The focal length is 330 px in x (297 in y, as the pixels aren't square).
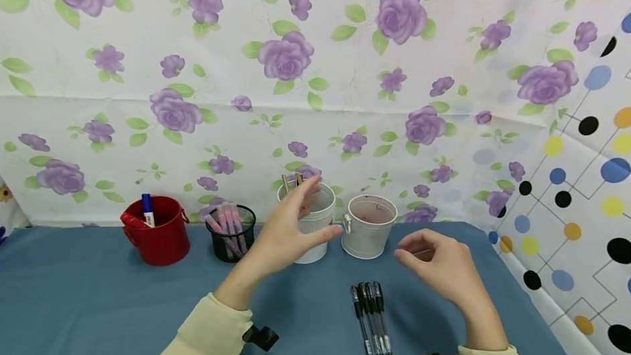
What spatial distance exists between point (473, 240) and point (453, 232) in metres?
0.05

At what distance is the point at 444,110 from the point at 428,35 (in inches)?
5.98

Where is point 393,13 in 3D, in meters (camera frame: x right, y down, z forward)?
(0.118, -0.275, 0.527)

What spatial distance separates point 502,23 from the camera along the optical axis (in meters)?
0.56

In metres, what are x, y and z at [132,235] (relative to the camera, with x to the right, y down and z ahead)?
(-0.318, 0.112, 0.554)

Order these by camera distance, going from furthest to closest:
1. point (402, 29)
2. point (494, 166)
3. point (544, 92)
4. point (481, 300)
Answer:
1. point (494, 166)
2. point (544, 92)
3. point (402, 29)
4. point (481, 300)

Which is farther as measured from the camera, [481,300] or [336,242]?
[336,242]

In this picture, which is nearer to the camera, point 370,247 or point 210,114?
point 210,114

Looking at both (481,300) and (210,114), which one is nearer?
(481,300)

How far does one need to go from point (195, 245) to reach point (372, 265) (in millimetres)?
362

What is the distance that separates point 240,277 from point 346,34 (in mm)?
434

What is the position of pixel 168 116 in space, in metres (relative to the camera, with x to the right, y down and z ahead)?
(-0.254, -0.116, 0.572)

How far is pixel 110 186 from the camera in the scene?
622 millimetres

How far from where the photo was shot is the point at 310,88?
57.6 cm

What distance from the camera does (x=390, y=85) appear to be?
58.8 centimetres

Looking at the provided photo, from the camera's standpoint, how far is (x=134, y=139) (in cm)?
57.8

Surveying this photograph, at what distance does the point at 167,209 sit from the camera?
63.4cm

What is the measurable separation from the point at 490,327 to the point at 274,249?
276mm

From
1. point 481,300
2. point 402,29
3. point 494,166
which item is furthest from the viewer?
point 494,166

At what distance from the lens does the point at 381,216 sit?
683 millimetres

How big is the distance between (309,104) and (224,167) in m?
0.21

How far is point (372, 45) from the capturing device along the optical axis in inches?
21.64

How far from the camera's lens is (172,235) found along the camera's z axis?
1.894ft
